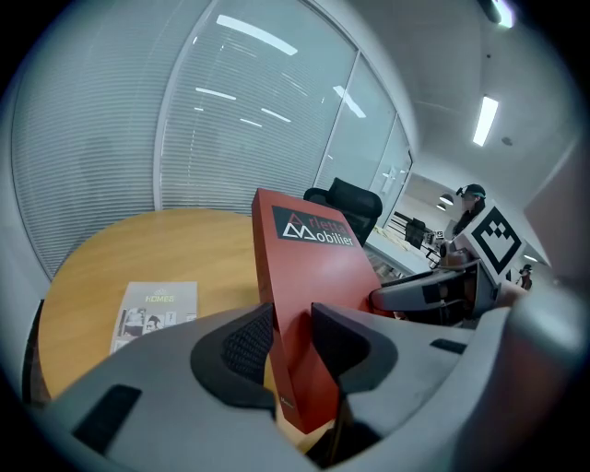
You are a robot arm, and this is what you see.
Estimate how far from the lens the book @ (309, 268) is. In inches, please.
about 5.5 inches
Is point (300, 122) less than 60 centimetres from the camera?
no
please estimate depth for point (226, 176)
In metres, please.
about 0.738 metres
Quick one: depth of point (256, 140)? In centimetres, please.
about 72.1 centimetres
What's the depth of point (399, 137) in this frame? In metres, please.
about 1.635 metres
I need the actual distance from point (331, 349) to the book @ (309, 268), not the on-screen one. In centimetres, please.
about 7.7 centimetres
